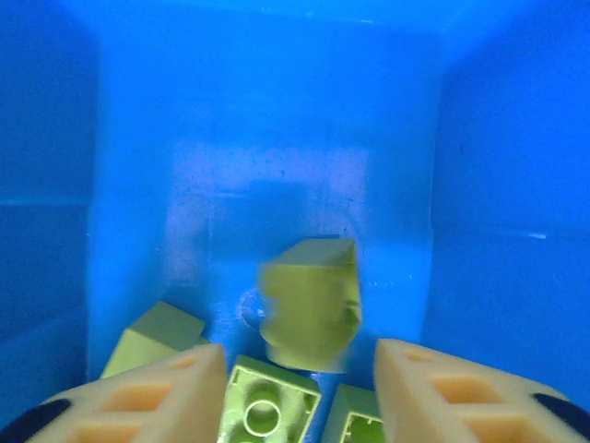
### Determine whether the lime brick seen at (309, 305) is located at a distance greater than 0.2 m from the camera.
No.

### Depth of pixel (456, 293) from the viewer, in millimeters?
119 mm.

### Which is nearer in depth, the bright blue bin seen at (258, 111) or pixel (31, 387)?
Pixel (31, 387).

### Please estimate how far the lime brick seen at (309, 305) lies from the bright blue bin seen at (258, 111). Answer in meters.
0.077 m.

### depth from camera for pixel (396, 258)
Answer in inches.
5.4 in.

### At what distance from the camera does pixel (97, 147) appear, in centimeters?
12.7 cm.

